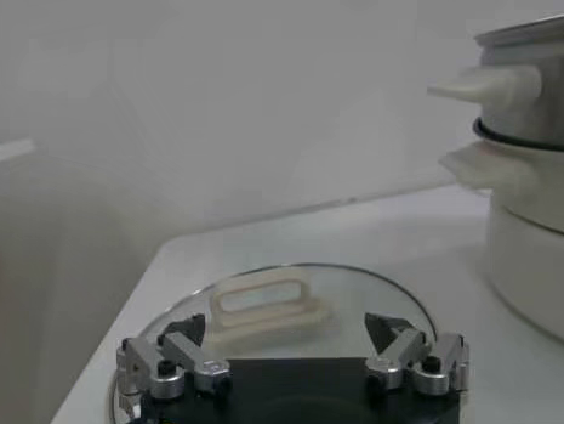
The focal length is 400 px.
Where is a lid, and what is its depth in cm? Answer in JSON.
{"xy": [284, 311], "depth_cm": 33.4}
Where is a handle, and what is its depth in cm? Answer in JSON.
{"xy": [486, 169], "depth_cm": 27.7}
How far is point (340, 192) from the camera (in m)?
0.656
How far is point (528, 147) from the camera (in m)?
0.254
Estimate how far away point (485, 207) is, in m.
0.539
